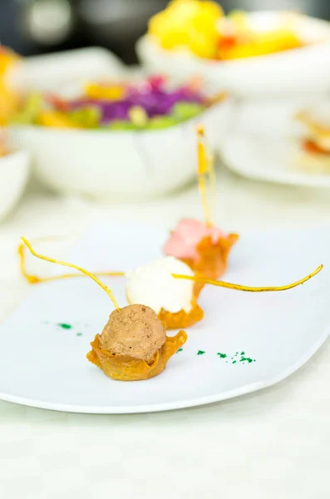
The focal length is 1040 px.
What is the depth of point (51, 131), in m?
0.827
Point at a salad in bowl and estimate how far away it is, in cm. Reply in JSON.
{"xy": [120, 135], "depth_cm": 81.2}
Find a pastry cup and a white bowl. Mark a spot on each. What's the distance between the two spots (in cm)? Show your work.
Pastry cup: at (134, 364), depth ~ 53.7 cm
White bowl: at (120, 155), depth ~ 82.2 cm
Gap in the image plane ~ 13.5 cm
Depth gap = 82.2 - 53.7 = 28.5 cm
Straight-line distance = sqrt(gap in the image plane**2 + depth gap**2) = sqrt(13.5**2 + 28.5**2) = 31.5 cm
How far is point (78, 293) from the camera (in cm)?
64.5
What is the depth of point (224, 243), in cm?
66.8
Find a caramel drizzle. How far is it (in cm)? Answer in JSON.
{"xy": [247, 289], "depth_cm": 58.2}
